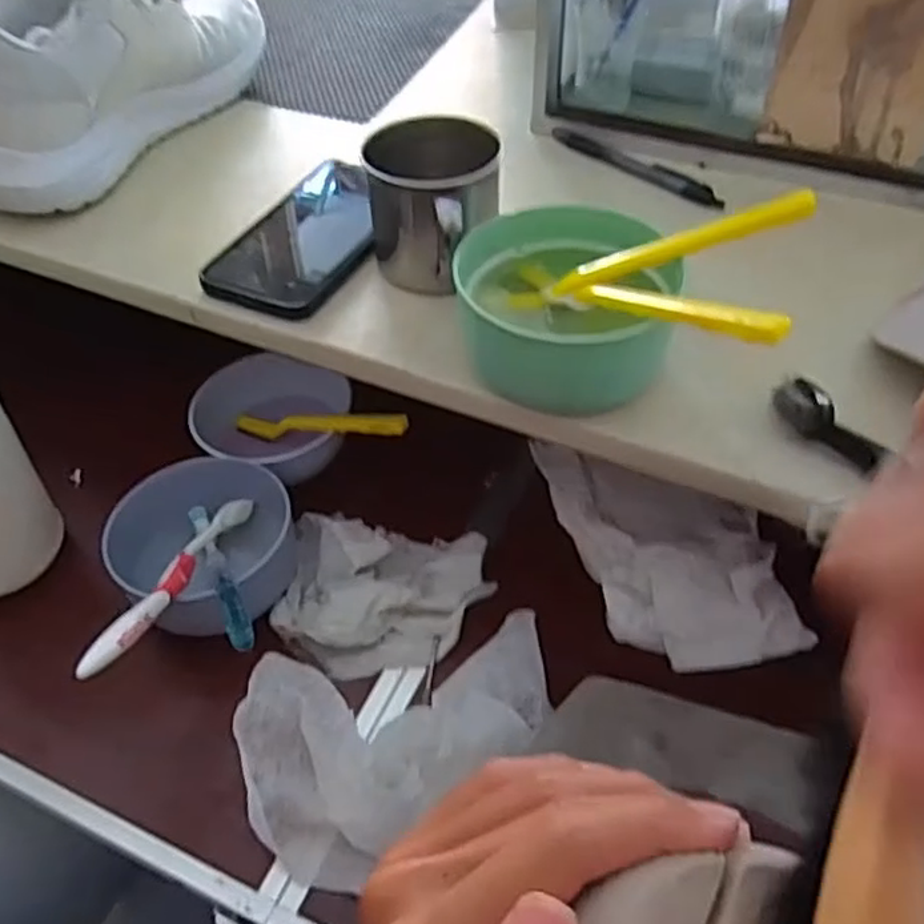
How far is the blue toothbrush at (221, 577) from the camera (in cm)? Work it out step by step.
Edges: (200, 505), (246, 652)
Physical span across the line of sight ≈ 8.8 cm
Span in pixels = √((246 − 200)² + (652 − 505)²) = 154 px
Focal length ≈ 810 px
Distance from the camera = focal length × physical span / span in pixels = 810 × 8.8 / 154 = 46.3 cm
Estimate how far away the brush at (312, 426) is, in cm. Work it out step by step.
Edges: (237, 428), (409, 424)
Physical span across the line of sight ≈ 11.8 cm
Span in pixels = √((409 − 237)² + (428 − 424)²) = 172 px
Distance from the camera = focal length × physical span / span in pixels = 810 × 11.8 / 172 = 55.6 cm
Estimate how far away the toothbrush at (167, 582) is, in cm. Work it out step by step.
Edges: (250, 500), (79, 680)
Physical span across the line of sight ≈ 14.3 cm
Span in pixels = √((250 − 79)² + (680 − 500)²) = 248 px
Distance from the camera = focal length × physical span / span in pixels = 810 × 14.3 / 248 = 46.7 cm
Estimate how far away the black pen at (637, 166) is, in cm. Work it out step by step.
Edges: (552, 129), (725, 204)
Physical span across the line of sight ≈ 12.8 cm
Span in pixels = √((725 − 552)² + (204 − 129)²) = 189 px
Distance from the camera = focal length × physical span / span in pixels = 810 × 12.8 / 189 = 54.9 cm
